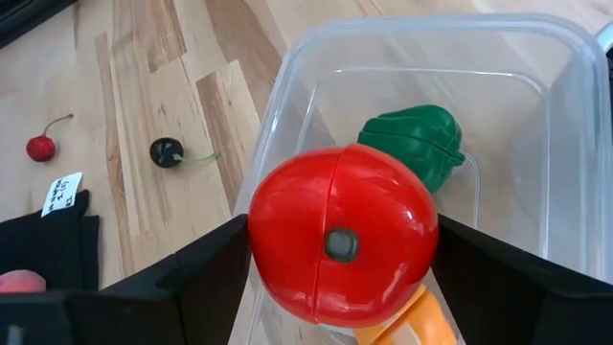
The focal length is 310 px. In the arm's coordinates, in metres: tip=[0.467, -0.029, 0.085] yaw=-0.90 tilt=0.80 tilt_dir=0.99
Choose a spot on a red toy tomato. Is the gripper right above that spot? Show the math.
Red toy tomato: at (341, 243)
Going straight down, the gripper lands at: (342, 225)
Gap right in the picture ~ 0.006 m
Gap up in the picture ~ -0.011 m
Picture right, in the arm's axes = (cos(yaw), sin(yaw)) = (cos(-0.90), sin(-0.90)) = (0.622, -0.783)
Picture up, in the arm's axes = (-sin(yaw), cos(yaw)) = (0.783, 0.622)
Move = gap right * picture right + gap up * picture up = 0.006 * (0.622, -0.783) + (-0.011) * (0.783, 0.622) = (-0.005, -0.012) m
Goal = tip + move = (0.467, -0.029) + (-0.005, -0.012) = (0.462, -0.041) m
Length of the move = sqrt((-0.005)**2 + (-0.012)**2) = 0.013 m
Lined up (within 0.02 m)? 0.013 < 0.02, so yes
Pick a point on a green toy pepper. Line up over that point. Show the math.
Green toy pepper: at (412, 142)
Going straight down, the gripper lands at: (342, 225)
Gap right in the picture ~ 0.028 m
Gap up in the picture ~ 0.050 m
Picture right, in the arm's axes = (cos(yaw), sin(yaw)) = (cos(-0.90), sin(-0.90)) = (0.622, -0.783)
Picture up, in the arm's axes = (-sin(yaw), cos(yaw)) = (0.783, 0.622)
Move = gap right * picture right + gap up * picture up = 0.028 * (0.622, -0.783) + 0.050 * (0.783, 0.622) = (0.057, 0.009) m
Goal = tip + move = (0.467, -0.029) + (0.057, 0.009) = (0.524, -0.020) m
Length of the move = sqrt(0.057**2 + 0.009**2) = 0.058 m
Already lined up (within 0.02 m)? 0.058 >= 0.02, so no
